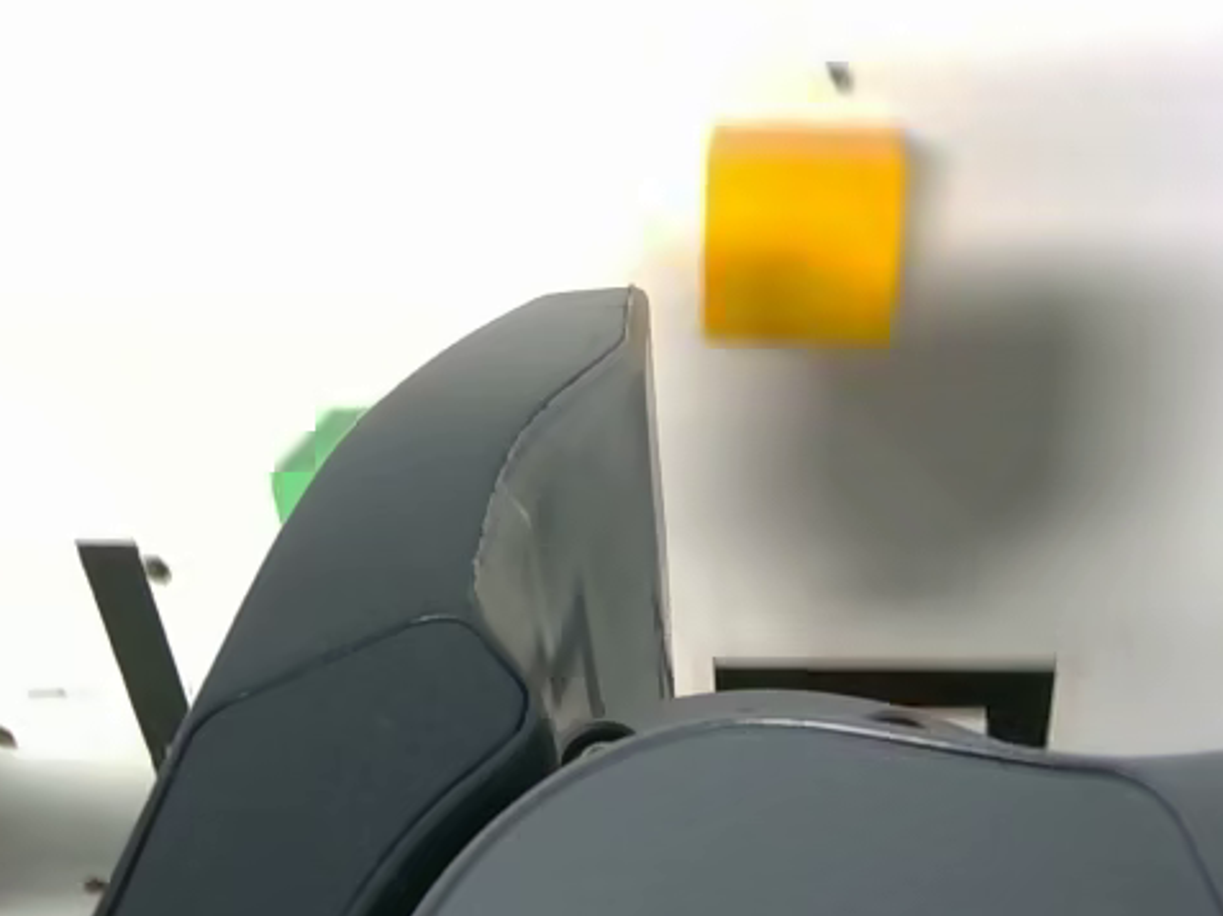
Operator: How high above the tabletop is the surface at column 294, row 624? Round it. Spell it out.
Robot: Eighteen centimetres.
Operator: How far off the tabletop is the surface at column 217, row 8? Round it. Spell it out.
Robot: Zero centimetres.
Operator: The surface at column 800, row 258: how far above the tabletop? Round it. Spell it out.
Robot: Four centimetres.
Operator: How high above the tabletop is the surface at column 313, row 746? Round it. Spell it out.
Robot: Nineteen centimetres.
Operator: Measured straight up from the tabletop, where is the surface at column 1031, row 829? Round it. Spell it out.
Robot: Twenty centimetres.
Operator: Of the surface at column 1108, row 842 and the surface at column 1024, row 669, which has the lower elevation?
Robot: The surface at column 1024, row 669.
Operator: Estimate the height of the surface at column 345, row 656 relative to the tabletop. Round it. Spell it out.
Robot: Eighteen centimetres.
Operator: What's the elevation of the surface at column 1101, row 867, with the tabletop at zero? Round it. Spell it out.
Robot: Twenty centimetres.
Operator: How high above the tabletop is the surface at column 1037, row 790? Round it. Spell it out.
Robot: Twenty centimetres.
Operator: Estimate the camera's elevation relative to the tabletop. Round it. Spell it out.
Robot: Twenty-four centimetres.
